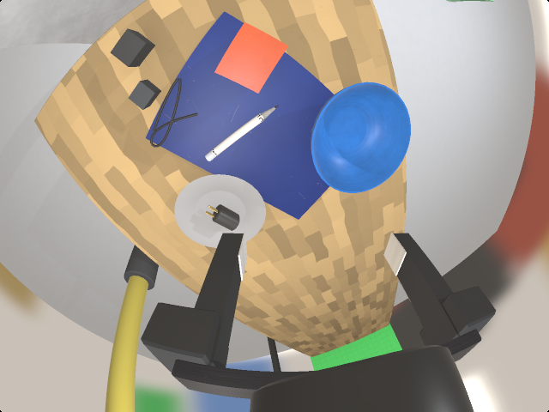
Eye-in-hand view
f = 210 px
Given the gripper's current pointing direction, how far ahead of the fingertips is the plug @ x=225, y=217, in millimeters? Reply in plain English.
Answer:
The remaining forward travel before the fingers are even with the plug @ x=225, y=217 is 225 millimeters.
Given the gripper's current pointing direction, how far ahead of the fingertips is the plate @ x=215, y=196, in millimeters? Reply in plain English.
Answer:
The remaining forward travel before the fingers are even with the plate @ x=215, y=196 is 250 millimeters.
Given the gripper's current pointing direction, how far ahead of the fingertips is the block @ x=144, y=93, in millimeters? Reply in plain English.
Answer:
The remaining forward travel before the fingers are even with the block @ x=144, y=93 is 178 millimeters.
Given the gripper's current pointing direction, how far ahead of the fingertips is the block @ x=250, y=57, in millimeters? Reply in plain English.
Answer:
The remaining forward travel before the fingers are even with the block @ x=250, y=57 is 145 millimeters.
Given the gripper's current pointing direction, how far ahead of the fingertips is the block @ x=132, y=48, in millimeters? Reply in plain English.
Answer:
The remaining forward travel before the fingers are even with the block @ x=132, y=48 is 155 millimeters.
